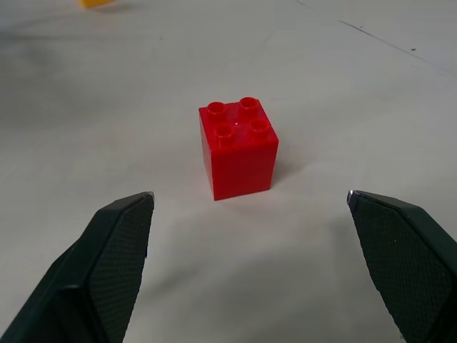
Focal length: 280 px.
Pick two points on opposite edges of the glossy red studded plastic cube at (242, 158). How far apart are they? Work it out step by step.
True size ≈ 4.6 cm
Edge pixels: (233, 103), (248, 194)
Size in pixels = √((248 - 233)² + (194 - 103)²) = 92 px
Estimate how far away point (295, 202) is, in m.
0.141
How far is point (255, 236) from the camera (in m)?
0.130
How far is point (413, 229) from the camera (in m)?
0.069
